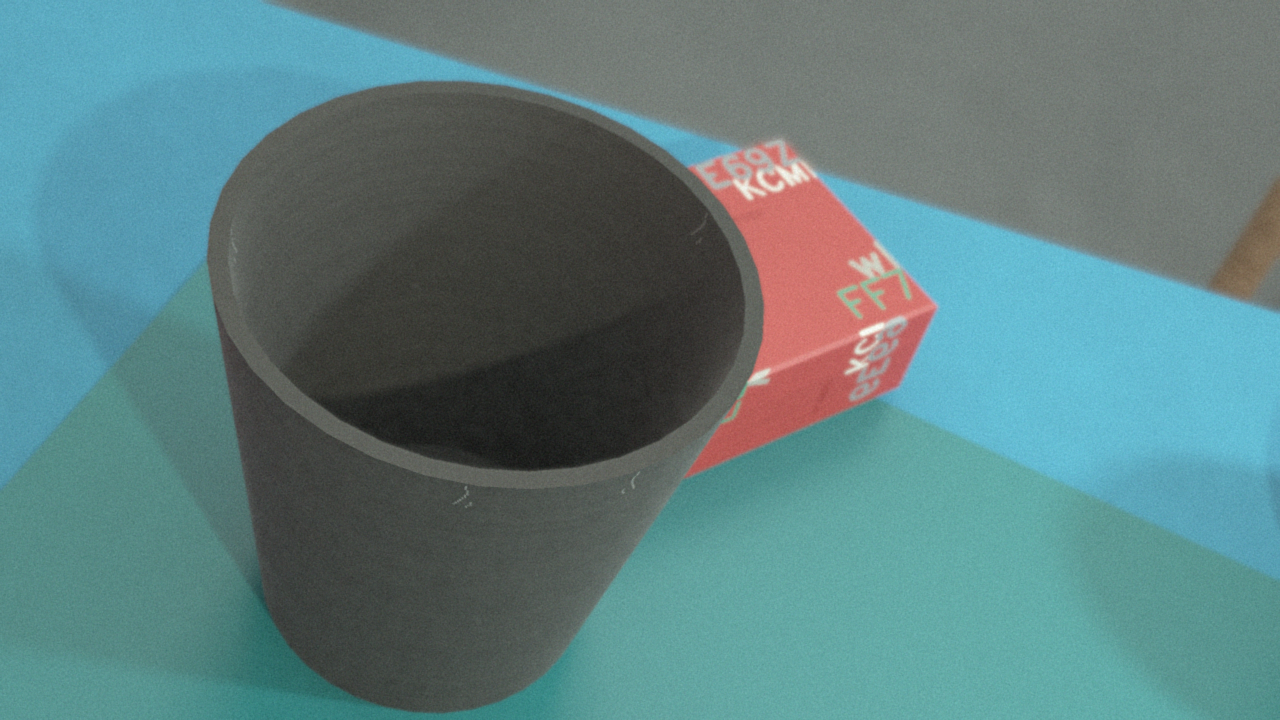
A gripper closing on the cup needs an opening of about 79 millimetres.
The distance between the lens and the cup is 328 millimetres.
